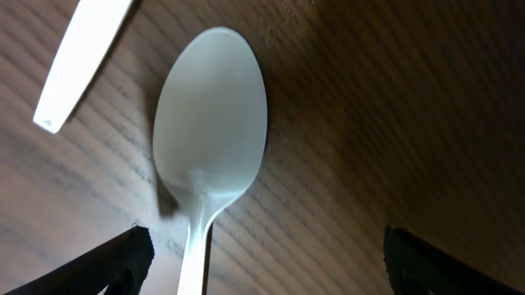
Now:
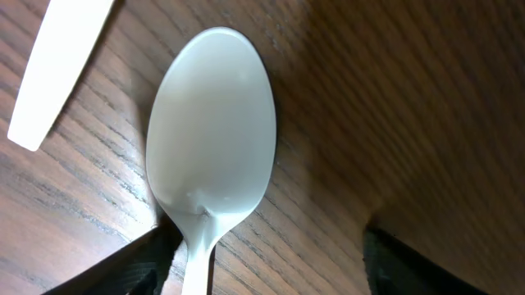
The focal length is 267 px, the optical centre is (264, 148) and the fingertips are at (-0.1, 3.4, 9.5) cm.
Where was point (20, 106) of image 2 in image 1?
[45, 95]
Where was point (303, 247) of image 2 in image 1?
[293, 227]
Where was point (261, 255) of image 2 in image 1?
[254, 236]
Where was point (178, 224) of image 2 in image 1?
[179, 202]
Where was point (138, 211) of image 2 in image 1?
[143, 191]
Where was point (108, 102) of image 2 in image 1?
[122, 92]
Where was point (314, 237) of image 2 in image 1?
[302, 218]
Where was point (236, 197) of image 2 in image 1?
[230, 177]
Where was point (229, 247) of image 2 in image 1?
[225, 226]
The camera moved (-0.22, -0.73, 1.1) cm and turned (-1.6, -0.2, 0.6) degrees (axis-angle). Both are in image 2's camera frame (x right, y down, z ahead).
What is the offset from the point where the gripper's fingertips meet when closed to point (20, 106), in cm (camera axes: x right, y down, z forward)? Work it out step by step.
Same point in image 1: (45, 95)
Lens distortion: small
Without the rotation = (45, 95) rotated by (1.6, 0.2, -0.6) degrees = (45, 90)
Disparity in x = 45 - 20 = 25 px
Pixels from centre = 45 - 264 = -219 px
Depth = (focal length * move right - pixels from centre * move ahead) / disparity = (267 * (-0.22) - (-219) * 1.1) / 25 = (-58.74 - (-240.9)) / 25 = 182.16 / 25 = 7.3 cm
Right of the camera = (x - centre x) * depth / focal length = (20 - 264) * 7.3 / 267 = -6.7 cm
Down from the camera = (y - centre y) * depth / focal length = (106 - 148) * 7.3 / 267 = -1.1 cm
Offset = (right, down, depth) - fingertips = (-6.7, -1.1, 7.3) - (-0.1, 3.4, 9.5) = (-6.6, -4.5, -2.2) cm
Between the fingers? no
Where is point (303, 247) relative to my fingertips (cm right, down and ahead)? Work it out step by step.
Same point in image 1: (293, 227)
Lens distortion: small
Without the rotation = (293, 227) rotated by (1.6, 0.2, -0.6) degrees = (294, 219)
Disparity in y = 219 - 247 = -28 px
Pixels from centre = 219 - 148 = 71 px
Depth = (focal length * move down - pixels from centre * move ahead) / disparity = (267 * (-0.73) - 71 * 1.1) / (-28) = (-194.91 - 78.1) / (-28) = -273.01 / (-28) = 9.8 cm
Right of the camera = (x - centre x) * depth / focal length = (303 - 264) * 9.8 / 267 = 1.4 cm
Down from the camera = (y - centre y) * depth / focal length = (247 - 148) * 9.8 / 267 = 3.6 cm
Offset = (right, down, depth) - fingertips = (1.4, 3.6, 9.8) - (-0.1, 3.4, 9.5) = (1.5, 0.2, 0.3) cm
Between the fingers? yes
